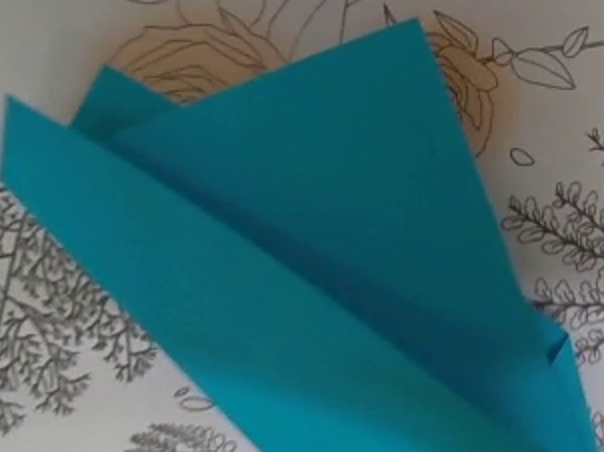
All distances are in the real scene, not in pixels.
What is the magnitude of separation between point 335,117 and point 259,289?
0.030 m

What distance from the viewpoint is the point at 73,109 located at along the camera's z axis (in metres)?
0.149

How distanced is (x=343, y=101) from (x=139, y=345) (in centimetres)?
6.0

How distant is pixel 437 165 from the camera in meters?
0.127

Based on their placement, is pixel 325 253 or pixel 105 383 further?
pixel 105 383

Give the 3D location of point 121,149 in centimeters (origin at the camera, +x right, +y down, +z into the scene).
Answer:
(-2.8, -1.2, 13.3)

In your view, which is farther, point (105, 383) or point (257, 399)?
point (105, 383)

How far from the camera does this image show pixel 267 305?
125 millimetres

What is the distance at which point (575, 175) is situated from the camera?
5.40 inches

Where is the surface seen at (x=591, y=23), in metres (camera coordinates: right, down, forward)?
(0.052, -0.037, 0.135)

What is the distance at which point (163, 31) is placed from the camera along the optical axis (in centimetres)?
14.5

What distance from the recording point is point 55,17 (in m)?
0.148

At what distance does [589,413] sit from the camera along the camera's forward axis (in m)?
0.139

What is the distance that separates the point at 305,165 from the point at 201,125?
0.018 m

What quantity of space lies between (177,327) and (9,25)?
0.203ft

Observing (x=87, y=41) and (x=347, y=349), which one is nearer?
(x=347, y=349)

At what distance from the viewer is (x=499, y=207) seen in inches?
5.50

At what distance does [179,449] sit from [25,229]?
0.162 feet

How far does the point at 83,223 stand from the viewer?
5.31 inches

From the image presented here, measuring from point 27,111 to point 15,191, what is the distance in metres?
0.015

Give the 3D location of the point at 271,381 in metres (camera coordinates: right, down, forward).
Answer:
(-0.005, 0.025, 0.129)
